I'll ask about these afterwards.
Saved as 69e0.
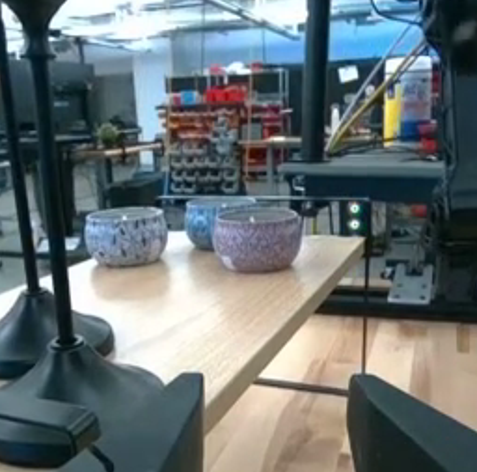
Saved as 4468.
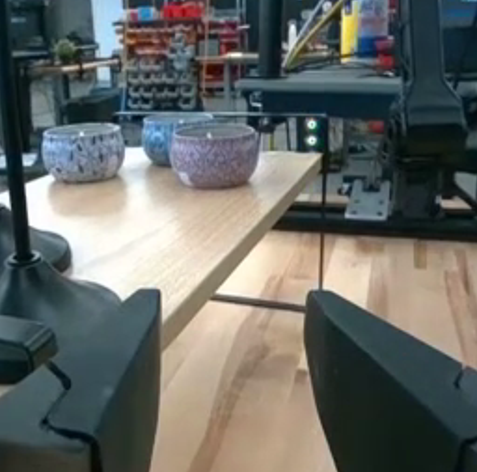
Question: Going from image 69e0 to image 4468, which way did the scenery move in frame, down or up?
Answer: Up.

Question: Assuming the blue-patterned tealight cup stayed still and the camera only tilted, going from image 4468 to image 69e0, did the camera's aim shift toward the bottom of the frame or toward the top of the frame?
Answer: Toward the top of the frame.

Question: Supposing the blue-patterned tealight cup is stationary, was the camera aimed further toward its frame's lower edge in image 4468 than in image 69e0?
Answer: Yes.

